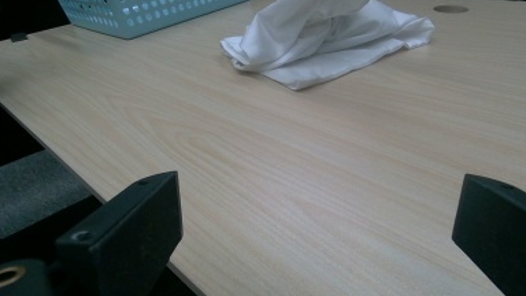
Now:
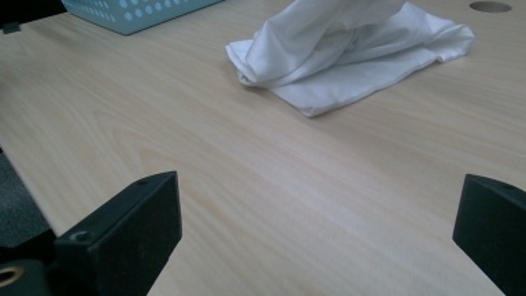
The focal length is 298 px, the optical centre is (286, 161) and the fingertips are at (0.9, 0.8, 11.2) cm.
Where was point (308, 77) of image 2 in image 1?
[294, 62]
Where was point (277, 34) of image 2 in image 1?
[266, 25]
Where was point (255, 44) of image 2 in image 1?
[247, 34]
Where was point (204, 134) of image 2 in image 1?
[206, 106]
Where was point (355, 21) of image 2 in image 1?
[332, 10]
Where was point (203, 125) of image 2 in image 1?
[204, 100]
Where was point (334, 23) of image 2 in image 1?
[314, 14]
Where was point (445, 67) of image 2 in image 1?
[412, 52]
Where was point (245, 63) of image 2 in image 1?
[239, 51]
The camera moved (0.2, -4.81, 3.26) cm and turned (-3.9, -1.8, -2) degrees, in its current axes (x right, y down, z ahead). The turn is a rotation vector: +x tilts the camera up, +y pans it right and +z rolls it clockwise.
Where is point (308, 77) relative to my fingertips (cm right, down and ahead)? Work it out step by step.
Match in image 1: (294, 62)
Lens distortion: small
Without the rotation = (294, 62) rotated by (3.9, 1.8, 2) degrees = (308, 39)
Disparity in y = 39 - 77 = -38 px
Pixels from centre = 39 - 161 = -122 px
Depth = (focal length × move down - pixels from centre × move ahead) / disparity = (298 × (-4.81) - (-122) × 3.26) / (-38) = (-1433.38 - (-397.72)) / (-38) = -1035.66 / (-38) = 27.3 cm
Right of the camera = (x - centre x) × depth / focal length = (308 - 286) × 27.3 / 298 = 2.0 cm
Down from the camera = (y - centre y) × depth / focal length = (77 - 161) × 27.3 / 298 = -7.7 cm
Offset = (right, down, depth) - fingertips = (2.0, -7.7, 27.3) - (0.9, 0.8, 11.2) = (1.1, -8.5, 16.1) cm
Between the fingers? no
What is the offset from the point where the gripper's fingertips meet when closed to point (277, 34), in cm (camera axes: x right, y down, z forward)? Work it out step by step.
Match in image 1: (266, 25)
Lens distortion: small
Without the rotation = (266, 25) rotated by (3.9, 1.8, 2) degrees = (280, -1)
Disparity in y = -1 - 34 = -35 px
Pixels from centre = -1 - 161 = -162 px
Depth = (focal length × move down - pixels from centre × move ahead) / disparity = (298 × (-4.81) - (-162) × 3.26) / (-35) = (-1433.38 - (-528.12)) / (-35) = -905.26 / (-35) = 25.9 cm
Right of the camera = (x - centre x) × depth / focal length = (277 - 286) × 25.9 / 298 = -0.8 cm
Down from the camera = (y - centre y) × depth / focal length = (34 - 161) × 25.9 / 298 = -11.0 cm
Offset = (right, down, depth) - fingertips = (-0.8, -11.0, 25.9) - (0.9, 0.8, 11.2) = (-1.7, -11.8, 14.7) cm
Between the fingers? no
